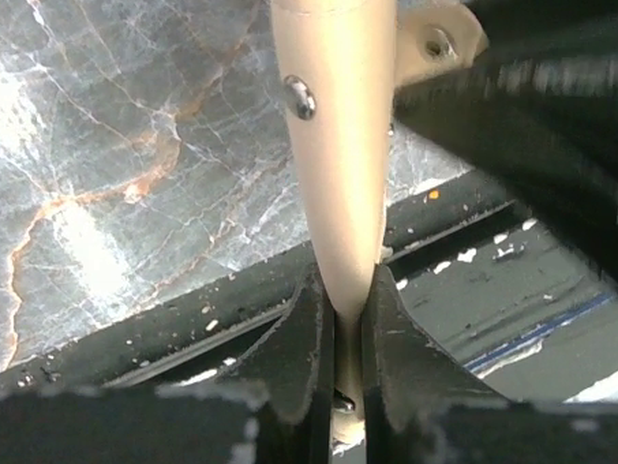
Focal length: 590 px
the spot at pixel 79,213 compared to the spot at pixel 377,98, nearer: The spot at pixel 377,98.
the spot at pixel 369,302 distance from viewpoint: 112mm.
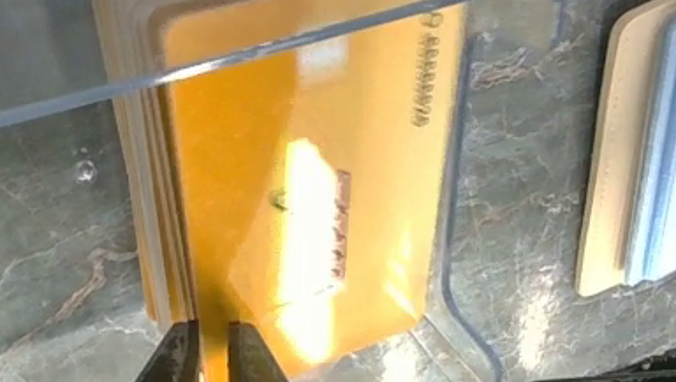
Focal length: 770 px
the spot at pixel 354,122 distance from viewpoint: 137mm.
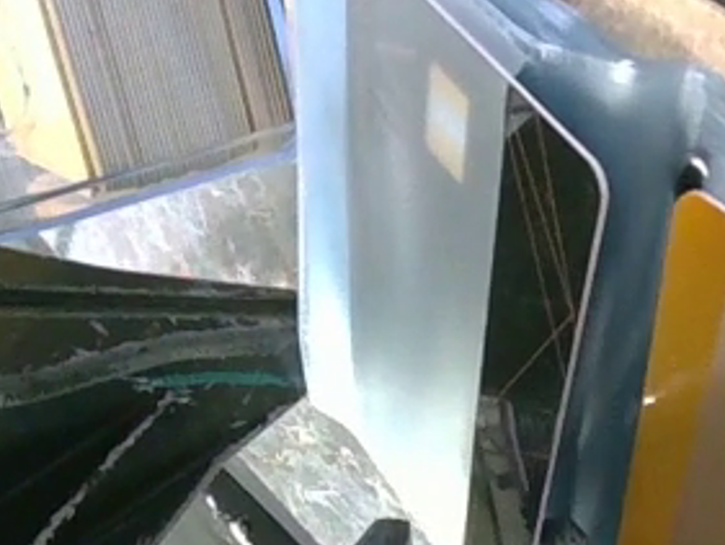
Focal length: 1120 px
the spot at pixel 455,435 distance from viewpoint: 143mm.
